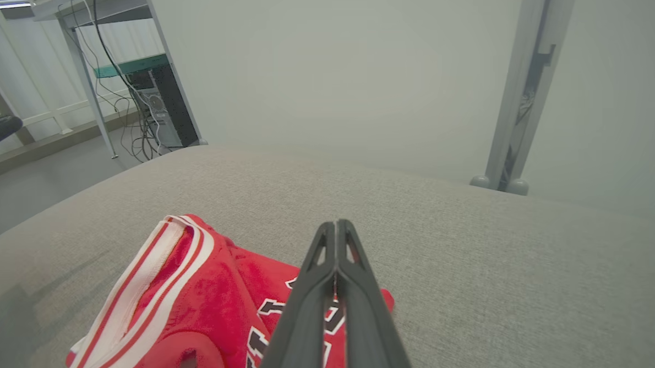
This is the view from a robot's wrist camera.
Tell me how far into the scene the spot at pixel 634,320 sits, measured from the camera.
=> I'd estimate 17.3 centimetres.
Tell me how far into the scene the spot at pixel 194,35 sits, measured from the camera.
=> It's 83.9 centimetres away.
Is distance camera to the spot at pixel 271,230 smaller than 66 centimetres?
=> Yes
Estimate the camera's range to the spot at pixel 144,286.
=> I'd estimate 21.6 centimetres.
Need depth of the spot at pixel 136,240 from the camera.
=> I'd say 32.3 centimetres.
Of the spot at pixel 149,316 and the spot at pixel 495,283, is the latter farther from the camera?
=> Yes
